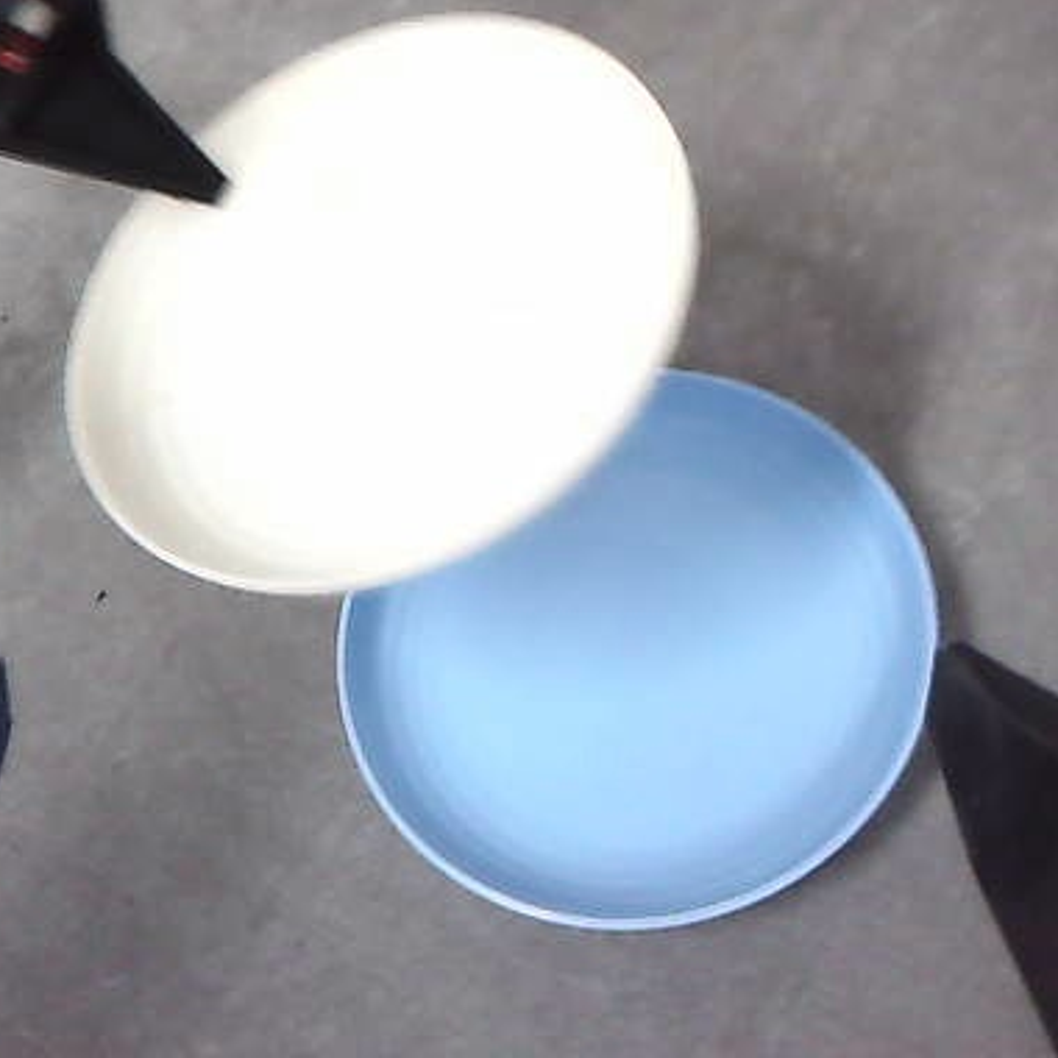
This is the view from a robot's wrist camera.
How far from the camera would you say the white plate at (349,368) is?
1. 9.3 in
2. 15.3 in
2. 15.3 in
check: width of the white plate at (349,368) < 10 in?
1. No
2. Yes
2. Yes
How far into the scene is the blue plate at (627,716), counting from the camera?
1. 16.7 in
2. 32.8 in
1. 16.7 in
